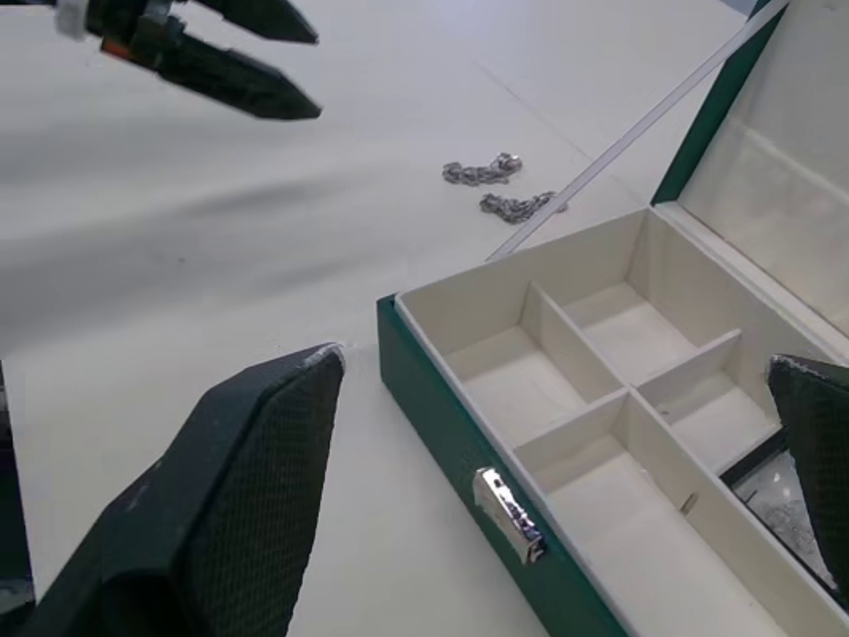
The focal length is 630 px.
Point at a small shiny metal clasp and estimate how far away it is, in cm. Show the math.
Pixel: (494, 496)
Edges: (475, 471), (537, 558)
Size in the image = sqrt((537 - 475)**2 + (558 - 471)**2) = 107 px
Real size ~ 3.8 cm
Depth = focal length * real size / size in the image = 630 * 3.8 / 107 = 22.4 cm
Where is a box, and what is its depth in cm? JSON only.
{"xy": [579, 376], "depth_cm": 32.2}
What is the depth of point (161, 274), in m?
0.348
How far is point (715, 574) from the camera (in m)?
0.270
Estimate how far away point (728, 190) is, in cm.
33.8
